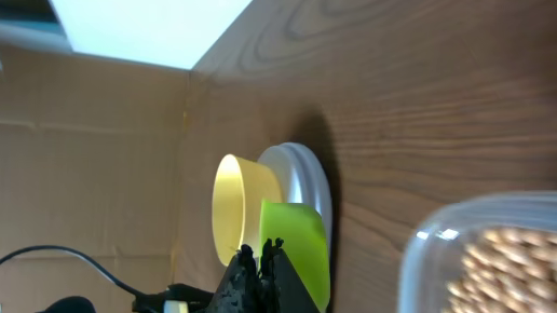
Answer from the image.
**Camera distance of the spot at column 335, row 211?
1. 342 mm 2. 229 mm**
1. 342 mm

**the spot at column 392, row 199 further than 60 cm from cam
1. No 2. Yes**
1. No

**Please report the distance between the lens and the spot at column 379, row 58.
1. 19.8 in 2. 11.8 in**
2. 11.8 in

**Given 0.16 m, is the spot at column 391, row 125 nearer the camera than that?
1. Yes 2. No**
2. No

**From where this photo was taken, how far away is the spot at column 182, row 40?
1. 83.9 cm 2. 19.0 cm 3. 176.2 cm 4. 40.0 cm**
1. 83.9 cm

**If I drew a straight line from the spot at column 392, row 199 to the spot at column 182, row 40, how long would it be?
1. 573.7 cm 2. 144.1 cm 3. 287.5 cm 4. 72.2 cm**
4. 72.2 cm

